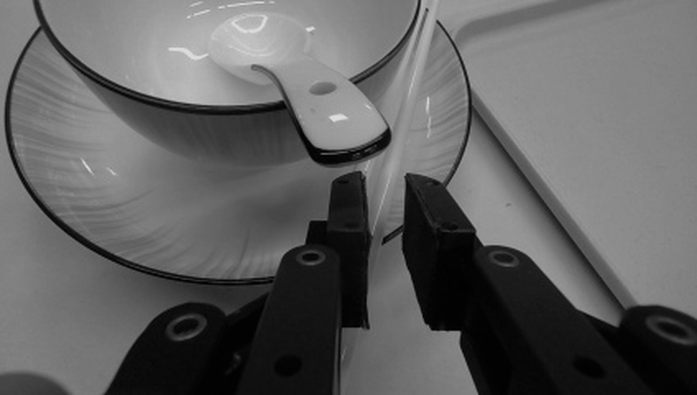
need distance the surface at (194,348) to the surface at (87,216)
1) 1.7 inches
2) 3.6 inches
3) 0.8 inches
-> 2)
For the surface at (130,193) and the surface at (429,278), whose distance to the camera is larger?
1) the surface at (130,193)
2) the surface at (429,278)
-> 1)
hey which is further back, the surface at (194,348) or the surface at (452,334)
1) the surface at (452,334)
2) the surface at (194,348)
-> 1)
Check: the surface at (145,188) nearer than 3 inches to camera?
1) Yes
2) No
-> 2)
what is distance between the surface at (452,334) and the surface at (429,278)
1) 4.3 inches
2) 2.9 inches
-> 2)
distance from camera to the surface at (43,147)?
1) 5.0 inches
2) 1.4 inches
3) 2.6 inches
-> 1)
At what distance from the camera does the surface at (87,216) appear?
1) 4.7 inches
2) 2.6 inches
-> 1)
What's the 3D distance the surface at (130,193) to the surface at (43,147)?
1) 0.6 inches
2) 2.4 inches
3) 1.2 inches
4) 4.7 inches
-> 3)
